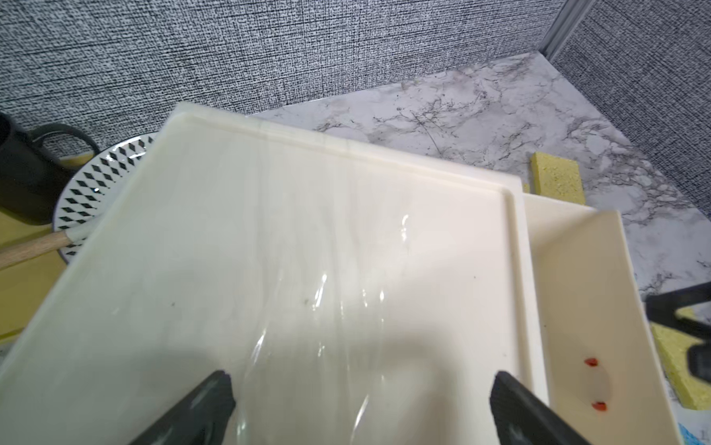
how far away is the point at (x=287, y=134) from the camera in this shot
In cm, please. It's about 14.8 cm away.
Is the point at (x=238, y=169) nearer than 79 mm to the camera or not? No.
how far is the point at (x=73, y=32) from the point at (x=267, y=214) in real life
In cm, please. I get 39.7 cm.
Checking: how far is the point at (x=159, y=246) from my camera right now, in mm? 111 mm.
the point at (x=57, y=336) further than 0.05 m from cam Yes.
